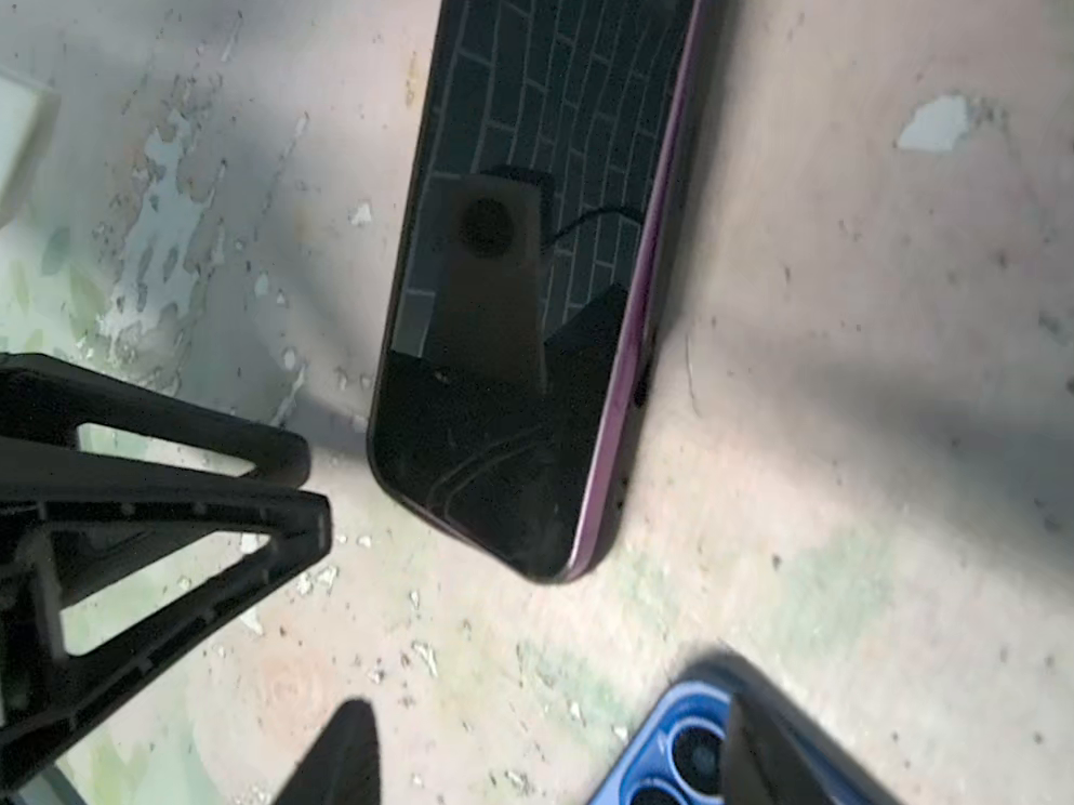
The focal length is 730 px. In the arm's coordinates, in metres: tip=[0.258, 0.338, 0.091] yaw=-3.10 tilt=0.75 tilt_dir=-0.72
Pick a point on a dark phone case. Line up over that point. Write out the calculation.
Dark phone case: pixel (601, 504)
Spot straight below the gripper: (724, 572)
Gap right in the picture ≈ -0.024 m
Gap up in the picture ≈ 0.012 m
Picture right, in the arm's axes = (cos(yaw), sin(yaw)) = (cos(-3.10), sin(-3.10)) = (-0.999, -0.042)
Picture up, in the arm's axes = (-sin(yaw), cos(yaw)) = (0.042, -0.999)
Move = gap right × picture right + gap up × picture up = -0.024 × (-0.999, -0.042) + 0.012 × (0.042, -0.999) = (0.024, -0.011) m
Goal = tip + move = (0.258, 0.338) + (0.024, -0.011) = (0.282, 0.327) m
Distance to move = √(0.024² + (-0.011)²) = 0.026 m
Lined up already (within 0.02 m)? 0.026 ≥ 0.02, so no
